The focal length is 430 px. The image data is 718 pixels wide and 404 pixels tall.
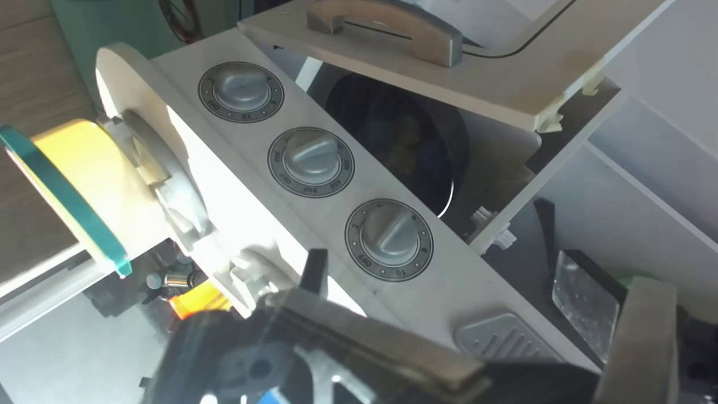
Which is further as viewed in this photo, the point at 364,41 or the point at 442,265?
the point at 364,41

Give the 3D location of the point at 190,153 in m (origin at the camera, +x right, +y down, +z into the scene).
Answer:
(-0.119, -0.034, 0.305)

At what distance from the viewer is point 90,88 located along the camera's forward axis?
2.361 meters

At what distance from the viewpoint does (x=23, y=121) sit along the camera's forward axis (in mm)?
2278

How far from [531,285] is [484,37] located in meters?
0.286

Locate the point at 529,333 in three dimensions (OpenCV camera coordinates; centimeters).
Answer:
(10.1, 7.8, 25.2)

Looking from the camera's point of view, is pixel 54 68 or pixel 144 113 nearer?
pixel 144 113

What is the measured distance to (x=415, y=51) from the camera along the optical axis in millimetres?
264

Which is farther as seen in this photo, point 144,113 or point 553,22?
point 144,113

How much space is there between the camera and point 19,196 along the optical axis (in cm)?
236.3

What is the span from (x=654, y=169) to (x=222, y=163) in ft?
1.443

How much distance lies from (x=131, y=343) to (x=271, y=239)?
2.253 meters

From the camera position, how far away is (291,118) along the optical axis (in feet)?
0.999

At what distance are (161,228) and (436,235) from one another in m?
0.240

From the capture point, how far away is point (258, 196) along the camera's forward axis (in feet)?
0.861

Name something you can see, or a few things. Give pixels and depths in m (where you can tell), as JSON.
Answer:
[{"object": "grey ridged plate", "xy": [506, 338], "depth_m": 0.248}, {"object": "grey handle", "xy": [407, 24], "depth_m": 0.259}, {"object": "dark pan", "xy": [390, 126]}, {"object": "oven door", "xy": [506, 79], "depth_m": 0.232}]

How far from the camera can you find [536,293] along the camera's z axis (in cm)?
50.1

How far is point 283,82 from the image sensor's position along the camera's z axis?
320mm
